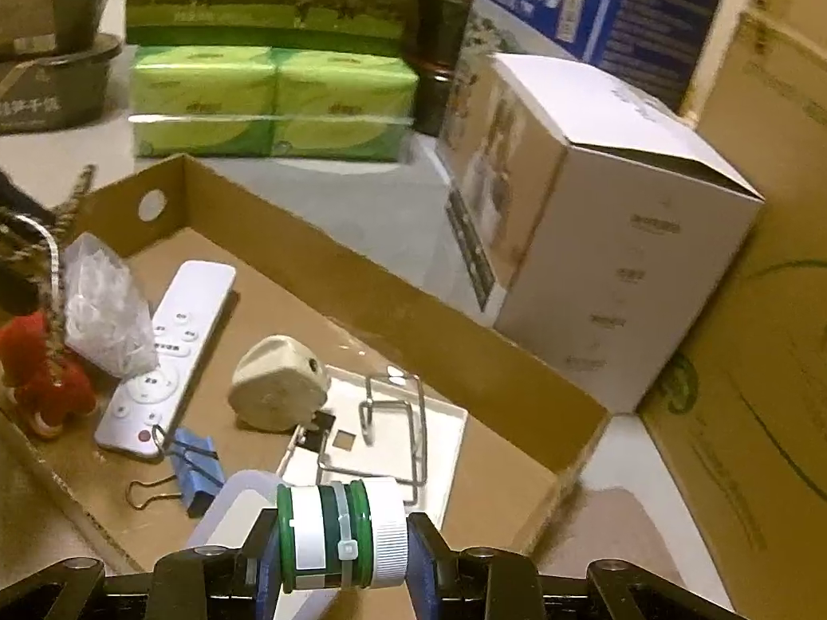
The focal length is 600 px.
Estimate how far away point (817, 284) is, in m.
0.225
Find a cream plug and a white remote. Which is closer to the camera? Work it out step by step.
Cream plug: at (278, 382), depth ≈ 29.5 cm
White remote: at (175, 359), depth ≈ 32.8 cm
Depths: 29.5 < 32.8
Closer: cream plug
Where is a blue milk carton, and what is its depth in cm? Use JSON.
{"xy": [585, 0], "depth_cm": 30.9}
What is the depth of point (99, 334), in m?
0.293
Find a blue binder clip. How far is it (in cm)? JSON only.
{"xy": [190, 458], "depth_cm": 28.8}
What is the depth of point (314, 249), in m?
0.361
